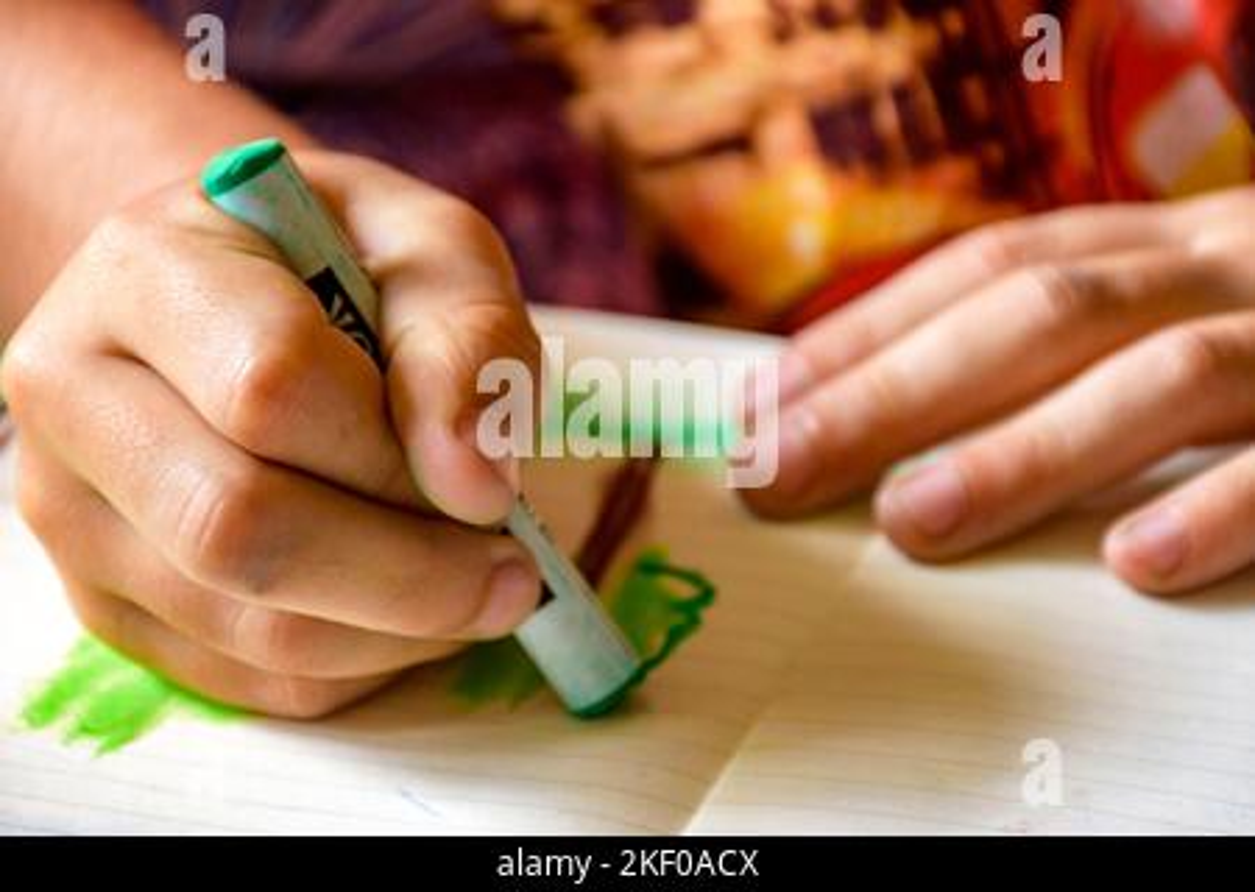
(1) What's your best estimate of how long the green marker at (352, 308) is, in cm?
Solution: 7.0
